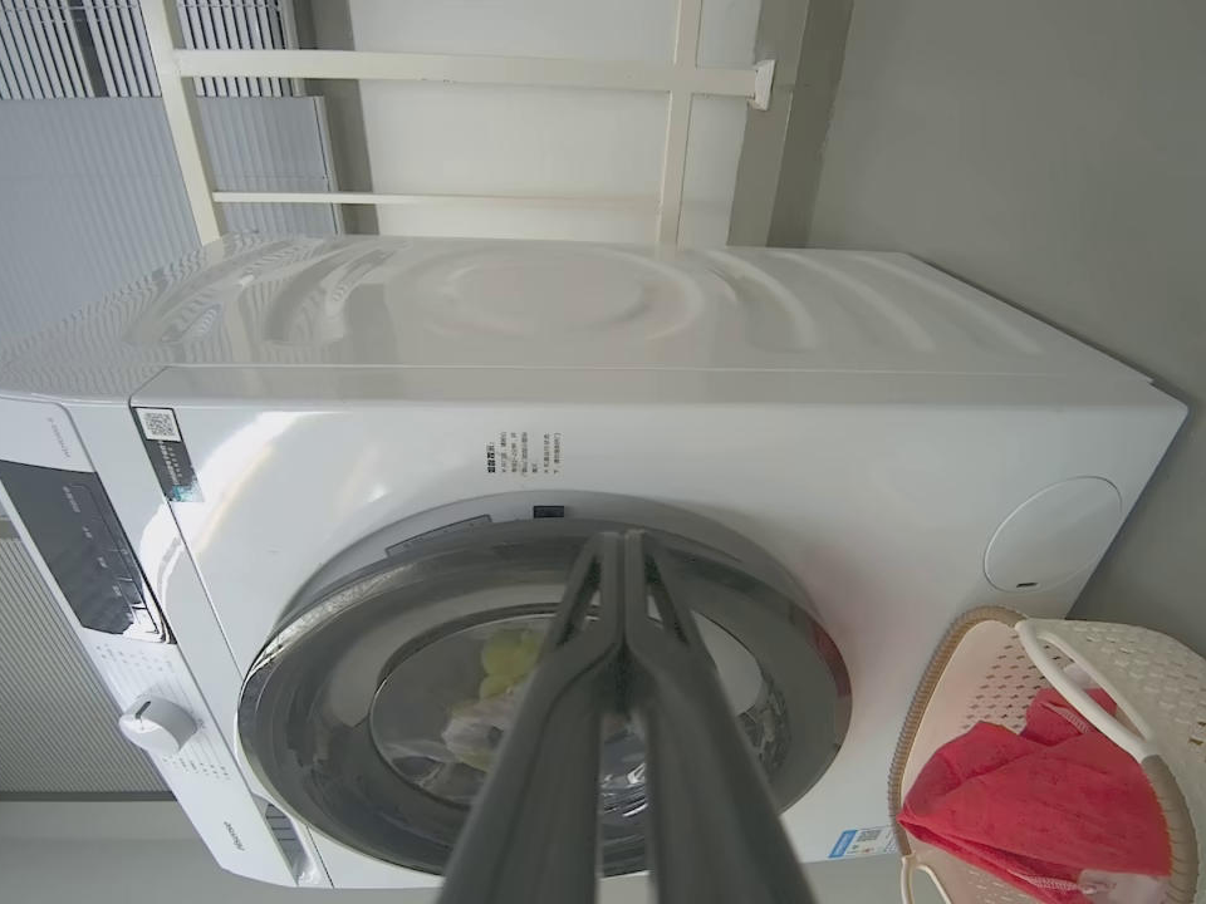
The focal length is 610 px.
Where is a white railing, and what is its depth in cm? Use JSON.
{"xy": [680, 79], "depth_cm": 92.1}
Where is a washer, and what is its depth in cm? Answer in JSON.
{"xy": [317, 447], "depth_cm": 34.7}
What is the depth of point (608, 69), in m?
0.925
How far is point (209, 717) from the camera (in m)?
0.483
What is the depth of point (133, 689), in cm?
46.1
